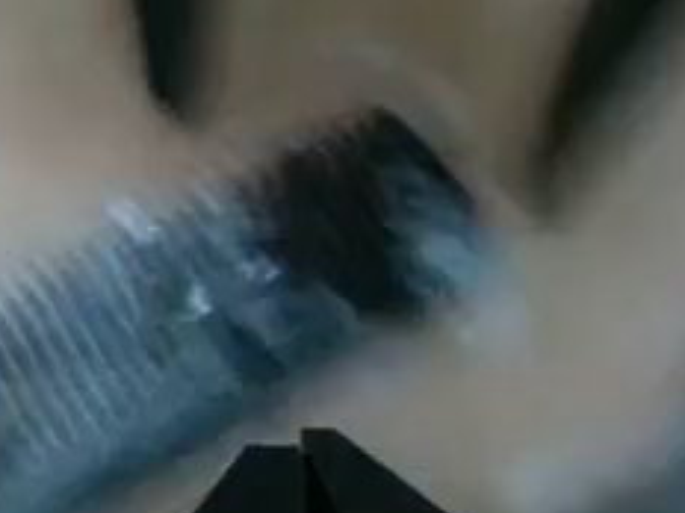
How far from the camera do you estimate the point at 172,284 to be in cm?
10.5

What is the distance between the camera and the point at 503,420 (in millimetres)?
106

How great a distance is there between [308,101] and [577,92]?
31mm

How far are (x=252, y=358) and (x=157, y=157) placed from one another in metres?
0.03

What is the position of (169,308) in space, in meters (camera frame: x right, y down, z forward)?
(-0.019, 0.006, 0.105)

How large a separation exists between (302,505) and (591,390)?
0.126 ft

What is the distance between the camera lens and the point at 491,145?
117 millimetres

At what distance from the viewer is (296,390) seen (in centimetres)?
10.5

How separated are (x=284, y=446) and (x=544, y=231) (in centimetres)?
3.9

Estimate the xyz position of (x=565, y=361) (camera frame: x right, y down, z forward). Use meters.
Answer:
(0.024, 0.012, 0.109)

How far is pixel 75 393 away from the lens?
0.328ft

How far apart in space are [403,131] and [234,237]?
0.079 ft

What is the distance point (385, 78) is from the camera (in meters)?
0.12

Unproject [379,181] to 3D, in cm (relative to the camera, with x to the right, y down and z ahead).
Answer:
(0.4, -0.9, 11.3)

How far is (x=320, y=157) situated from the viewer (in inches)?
4.47

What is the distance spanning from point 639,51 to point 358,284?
3.9 cm

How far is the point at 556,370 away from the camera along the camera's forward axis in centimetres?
10.8

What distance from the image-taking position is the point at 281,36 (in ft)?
0.39
